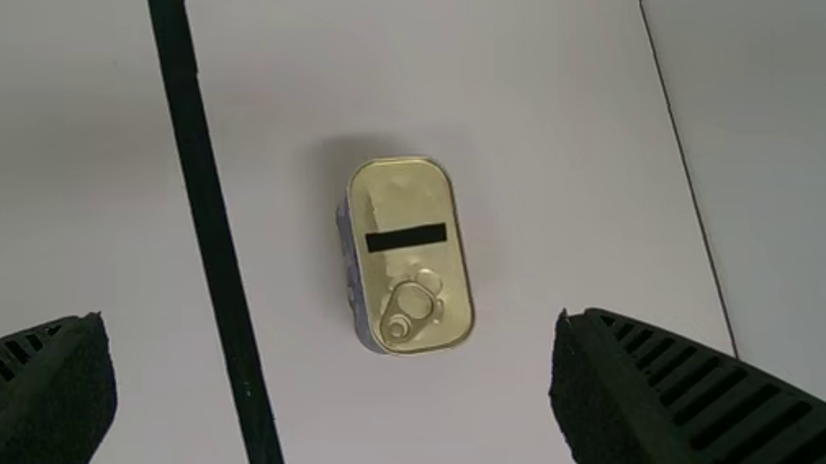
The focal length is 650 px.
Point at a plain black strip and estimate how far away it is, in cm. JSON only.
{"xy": [430, 232], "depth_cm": 33.1}
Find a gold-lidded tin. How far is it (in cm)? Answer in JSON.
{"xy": [398, 216], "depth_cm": 32.8}
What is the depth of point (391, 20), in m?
0.391
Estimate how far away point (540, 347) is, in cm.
38.8
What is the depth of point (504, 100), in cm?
40.3
